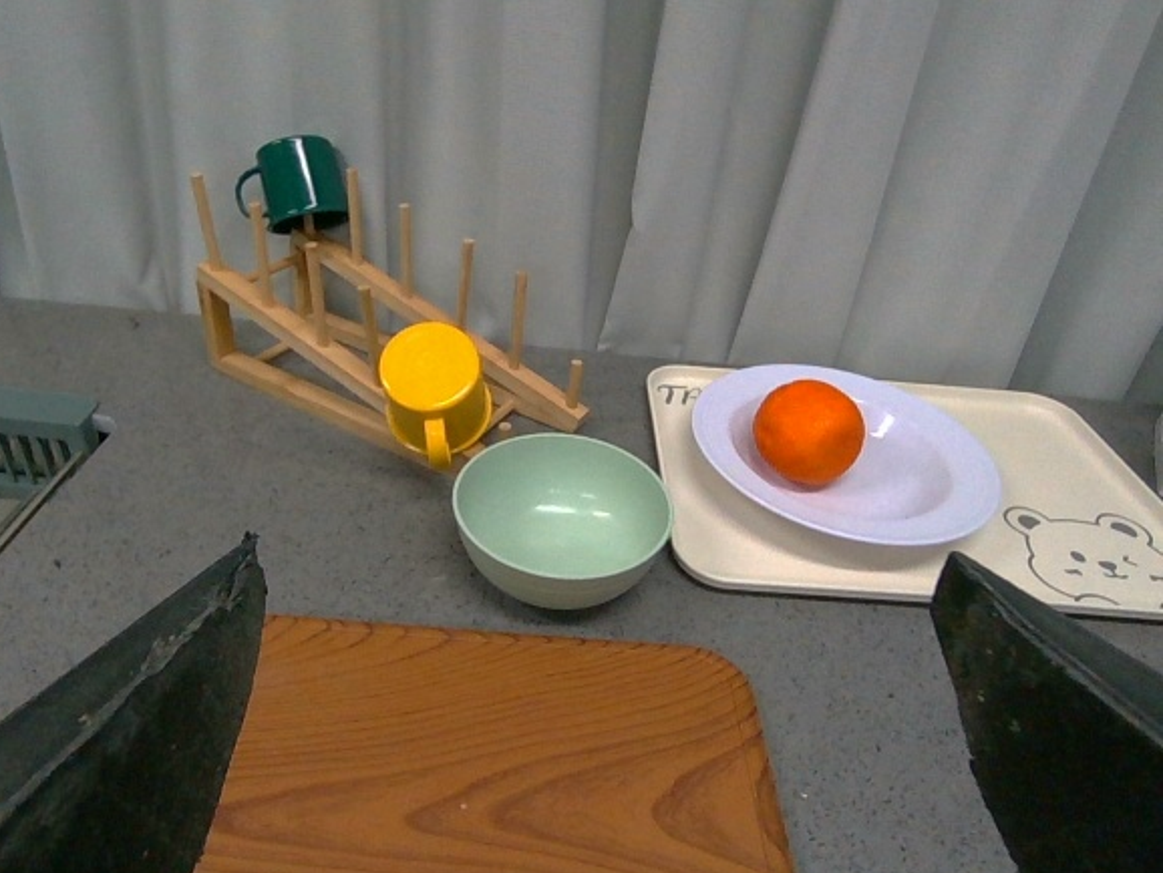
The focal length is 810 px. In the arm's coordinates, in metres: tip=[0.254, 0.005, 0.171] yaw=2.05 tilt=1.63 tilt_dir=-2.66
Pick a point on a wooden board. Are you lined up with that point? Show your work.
Wooden board: pixel (477, 761)
Where the gripper would land, going straight down: below the image
Offset right in the image ≈ -0.023 m
Offset up in the image ≈ 0.196 m
Image right, in the arm's axes = (cos(yaw), sin(yaw)) = (cos(2.05), sin(2.05)) = (-0.461, 0.887)
Image up, in the arm's axes = (-sin(yaw), cos(yaw)) = (-0.887, -0.461)
Move = offset right * image right + offset up * image up = -0.023 * (-0.461, 0.887) + 0.196 * (-0.887, -0.461) = (-0.163, -0.111) m
Goal = tip + move = (0.254, 0.005) + (-0.163, -0.111) = (0.091, -0.106) m
Distance to move = sqrt((-0.163)^2 + (-0.111)^2) = 0.197 m
Lined up (within 0.02 m)? 0.197 >= 0.02, so no
